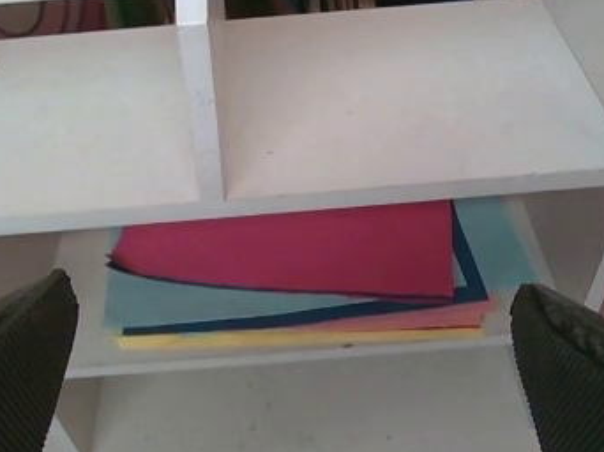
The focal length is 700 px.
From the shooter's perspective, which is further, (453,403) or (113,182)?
(453,403)

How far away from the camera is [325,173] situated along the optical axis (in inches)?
12.27

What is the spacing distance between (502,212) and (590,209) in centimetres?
9.5

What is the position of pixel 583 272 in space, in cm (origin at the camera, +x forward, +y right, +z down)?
(37.6, 15.1, 2.5)

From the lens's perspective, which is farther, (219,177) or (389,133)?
(389,133)

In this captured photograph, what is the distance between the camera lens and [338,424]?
499mm

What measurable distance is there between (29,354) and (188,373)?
16.51 inches

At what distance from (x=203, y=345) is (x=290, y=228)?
0.301 feet

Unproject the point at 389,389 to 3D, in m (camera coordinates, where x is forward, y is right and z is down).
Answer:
(0.515, 0.064, 0.120)

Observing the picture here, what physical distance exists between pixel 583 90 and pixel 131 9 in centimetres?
41.3

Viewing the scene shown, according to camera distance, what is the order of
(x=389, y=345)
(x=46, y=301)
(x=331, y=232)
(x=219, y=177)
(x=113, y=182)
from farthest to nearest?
1. (x=331, y=232)
2. (x=389, y=345)
3. (x=113, y=182)
4. (x=219, y=177)
5. (x=46, y=301)

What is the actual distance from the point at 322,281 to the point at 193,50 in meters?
0.201

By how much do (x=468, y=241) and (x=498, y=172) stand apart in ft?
0.445

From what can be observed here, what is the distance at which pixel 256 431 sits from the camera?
49.8cm

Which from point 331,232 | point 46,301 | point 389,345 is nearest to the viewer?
point 46,301

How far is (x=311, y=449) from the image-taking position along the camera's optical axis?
0.487 meters

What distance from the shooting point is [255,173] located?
31.4cm

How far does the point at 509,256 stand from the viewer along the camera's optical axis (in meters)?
0.430

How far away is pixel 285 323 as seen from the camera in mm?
402

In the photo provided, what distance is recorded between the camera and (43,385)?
132 mm

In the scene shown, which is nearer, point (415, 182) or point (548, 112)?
point (415, 182)

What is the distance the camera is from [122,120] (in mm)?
345

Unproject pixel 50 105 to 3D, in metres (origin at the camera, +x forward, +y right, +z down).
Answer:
(0.356, -0.129, -0.062)
